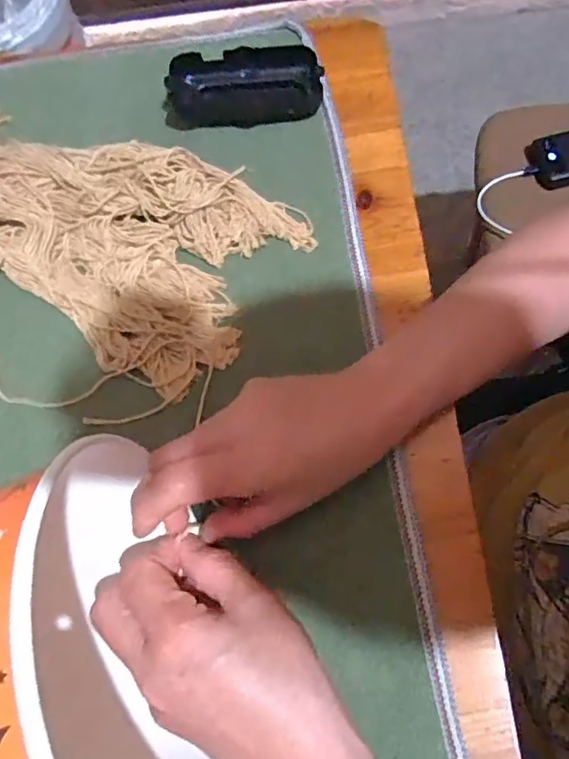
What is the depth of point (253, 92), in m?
0.403
